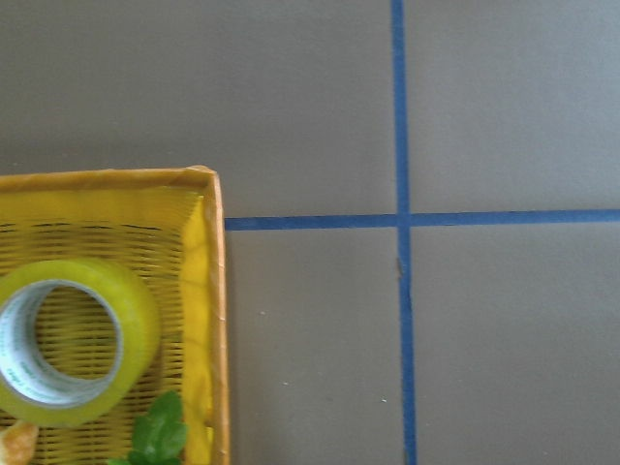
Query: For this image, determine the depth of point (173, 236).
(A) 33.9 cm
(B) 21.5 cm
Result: (A) 33.9 cm
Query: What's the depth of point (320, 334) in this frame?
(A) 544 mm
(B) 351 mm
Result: (B) 351 mm
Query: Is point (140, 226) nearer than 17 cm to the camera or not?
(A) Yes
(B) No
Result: (B) No
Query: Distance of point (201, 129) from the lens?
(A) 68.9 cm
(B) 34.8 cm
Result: (B) 34.8 cm
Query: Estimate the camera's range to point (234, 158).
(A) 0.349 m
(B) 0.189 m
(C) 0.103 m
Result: (A) 0.349 m
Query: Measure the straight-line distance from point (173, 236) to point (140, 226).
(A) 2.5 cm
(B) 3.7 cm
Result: (A) 2.5 cm
